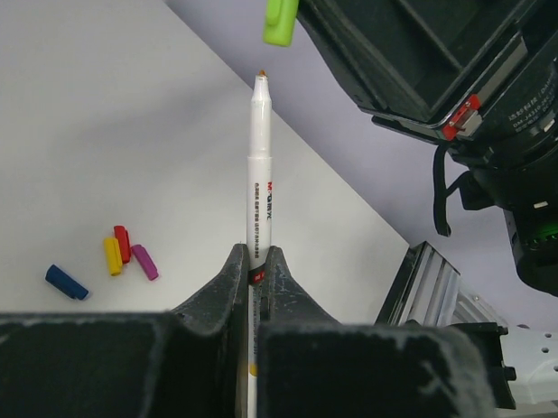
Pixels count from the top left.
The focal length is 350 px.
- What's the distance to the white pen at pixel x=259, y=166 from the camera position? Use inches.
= 5.2
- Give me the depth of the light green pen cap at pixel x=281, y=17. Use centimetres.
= 12.4
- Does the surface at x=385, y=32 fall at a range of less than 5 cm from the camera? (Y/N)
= N
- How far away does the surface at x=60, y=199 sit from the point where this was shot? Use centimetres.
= 37.2
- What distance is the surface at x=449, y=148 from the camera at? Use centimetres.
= 20.6
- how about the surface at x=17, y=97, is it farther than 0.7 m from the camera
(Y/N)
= N
